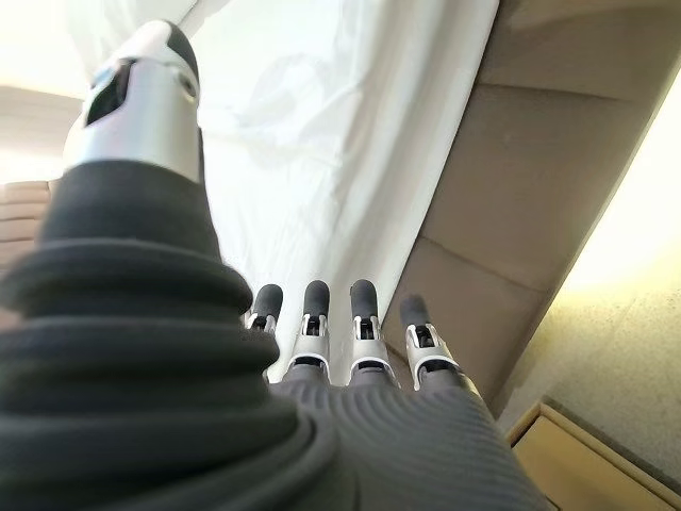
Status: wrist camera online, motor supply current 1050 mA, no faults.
Depth-wise, which is further back, pixel column 376, row 37 or pixel column 570, row 466?
pixel column 570, row 466

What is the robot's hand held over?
It is held over a white cloth next to brown padded panels, which looks like a bed.

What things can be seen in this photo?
Robot hand, white cloth, brown padded panels, tan box-like object

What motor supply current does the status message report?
1050 mA

distance camera the sheet located at column 320, row 139
(Unit: centimetres) No need to be exact.
42 centimetres

Which of pixel column 534, row 224 or pixel column 417, row 234 is the shorter distance from the camera?
pixel column 534, row 224

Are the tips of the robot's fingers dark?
Yes, the fingertips are dark.

